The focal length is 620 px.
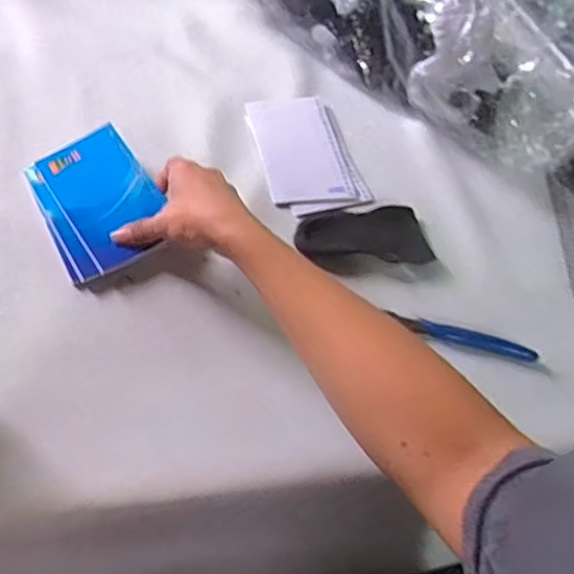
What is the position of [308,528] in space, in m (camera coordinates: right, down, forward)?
(0.009, 0.175, 0.491)

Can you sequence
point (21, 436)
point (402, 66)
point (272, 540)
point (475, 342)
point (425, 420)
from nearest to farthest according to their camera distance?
point (425, 420) < point (21, 436) < point (272, 540) < point (475, 342) < point (402, 66)

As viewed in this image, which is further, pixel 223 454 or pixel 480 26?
pixel 480 26

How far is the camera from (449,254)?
1.961ft

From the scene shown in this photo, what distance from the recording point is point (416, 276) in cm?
57.3

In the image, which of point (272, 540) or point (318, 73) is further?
point (318, 73)

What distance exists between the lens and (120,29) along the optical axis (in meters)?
0.65

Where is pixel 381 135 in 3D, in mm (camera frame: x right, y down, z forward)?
(91, -158, 663)

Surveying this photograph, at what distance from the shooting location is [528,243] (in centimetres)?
62.8

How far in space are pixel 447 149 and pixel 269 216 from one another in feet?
0.68

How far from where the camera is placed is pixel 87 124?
581 mm

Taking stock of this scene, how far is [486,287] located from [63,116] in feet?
1.38

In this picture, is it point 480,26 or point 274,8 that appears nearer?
point 480,26

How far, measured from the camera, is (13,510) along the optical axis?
400 millimetres

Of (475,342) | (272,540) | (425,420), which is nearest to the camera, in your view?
(425,420)

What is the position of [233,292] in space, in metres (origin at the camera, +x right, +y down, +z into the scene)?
(-0.048, 0.004, 0.523)

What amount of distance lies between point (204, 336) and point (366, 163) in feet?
0.90

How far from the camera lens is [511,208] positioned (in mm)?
643

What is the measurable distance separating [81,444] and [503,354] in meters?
0.34

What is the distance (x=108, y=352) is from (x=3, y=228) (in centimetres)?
14.7

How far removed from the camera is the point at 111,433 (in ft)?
1.45

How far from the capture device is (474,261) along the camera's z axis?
599 mm

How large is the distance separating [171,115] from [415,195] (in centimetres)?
25.2
